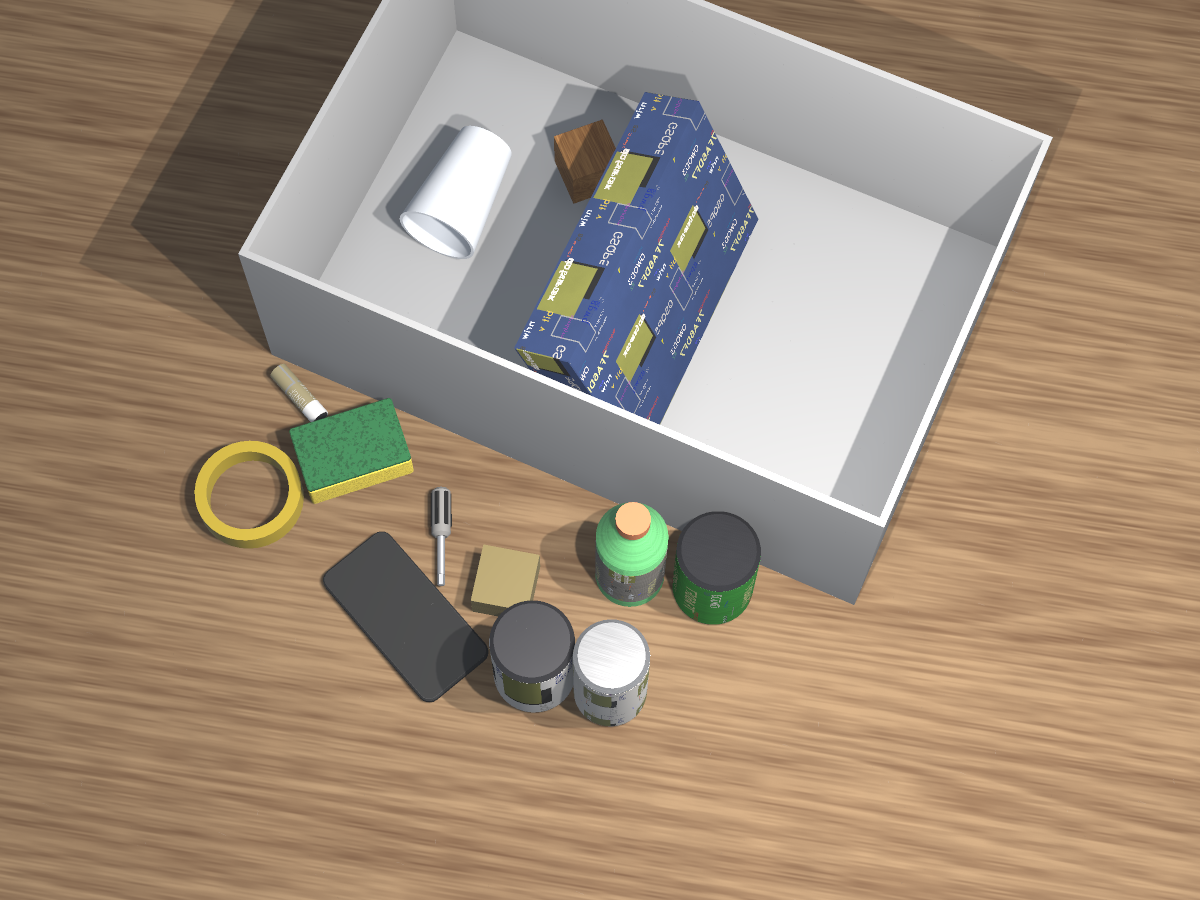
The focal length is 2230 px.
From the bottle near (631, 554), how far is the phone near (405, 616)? My estimate is 0.24 m.
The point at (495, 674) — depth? I'd estimate 1.96 m.
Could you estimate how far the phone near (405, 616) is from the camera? Around 2.03 m.
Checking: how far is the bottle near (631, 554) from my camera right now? I'd estimate 1.93 m.
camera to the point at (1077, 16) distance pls 2.27 m from the camera.
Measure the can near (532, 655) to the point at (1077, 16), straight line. 0.90 m or so.
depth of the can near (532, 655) Roughly 1.91 m from the viewpoint.
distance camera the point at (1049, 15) Looks like 2.27 m.
